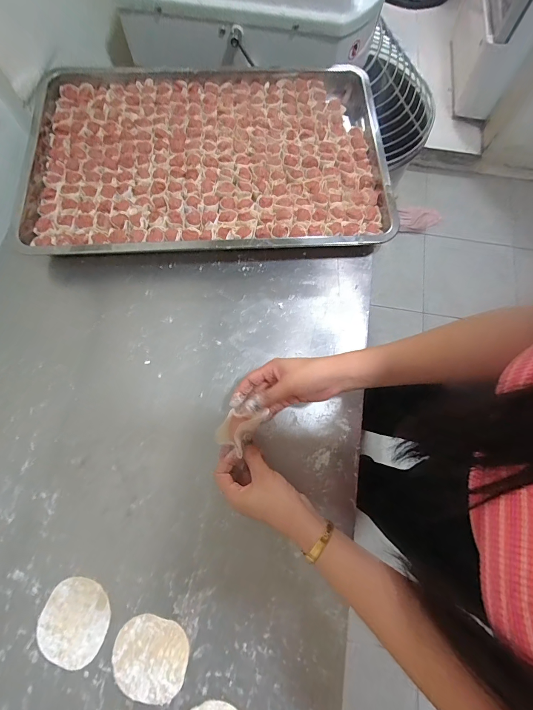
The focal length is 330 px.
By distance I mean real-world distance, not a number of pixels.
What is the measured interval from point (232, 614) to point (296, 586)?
0.084 meters

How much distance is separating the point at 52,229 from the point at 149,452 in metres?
0.379

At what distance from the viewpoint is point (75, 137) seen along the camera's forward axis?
0.575 m

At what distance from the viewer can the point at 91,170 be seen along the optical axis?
557 millimetres

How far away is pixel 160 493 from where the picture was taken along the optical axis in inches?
17.31

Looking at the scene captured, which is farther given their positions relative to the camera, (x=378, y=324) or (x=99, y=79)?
(x=378, y=324)

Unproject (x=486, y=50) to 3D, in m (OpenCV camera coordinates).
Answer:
(0.867, -1.203, 1.310)

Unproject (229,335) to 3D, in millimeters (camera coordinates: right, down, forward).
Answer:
(-56, -30, 509)

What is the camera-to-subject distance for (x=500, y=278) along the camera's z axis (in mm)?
1475

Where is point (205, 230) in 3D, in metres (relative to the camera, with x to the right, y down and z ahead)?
(-0.097, -0.198, 0.527)

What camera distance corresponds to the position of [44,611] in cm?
39.3

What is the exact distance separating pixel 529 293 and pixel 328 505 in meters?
1.517

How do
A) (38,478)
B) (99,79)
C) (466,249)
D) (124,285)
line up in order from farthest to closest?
(466,249), (99,79), (124,285), (38,478)

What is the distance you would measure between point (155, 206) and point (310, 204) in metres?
0.252

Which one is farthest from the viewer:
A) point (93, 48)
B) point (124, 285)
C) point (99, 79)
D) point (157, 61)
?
point (93, 48)

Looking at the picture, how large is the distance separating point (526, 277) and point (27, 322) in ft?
5.910

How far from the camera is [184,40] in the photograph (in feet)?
2.237

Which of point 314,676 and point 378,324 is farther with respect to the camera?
point 378,324

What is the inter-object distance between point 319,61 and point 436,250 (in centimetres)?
106.0

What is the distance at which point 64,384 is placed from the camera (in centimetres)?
47.7

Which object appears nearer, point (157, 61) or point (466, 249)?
point (157, 61)

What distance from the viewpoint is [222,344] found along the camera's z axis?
1.657ft

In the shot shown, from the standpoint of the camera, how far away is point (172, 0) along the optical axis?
24.37 inches
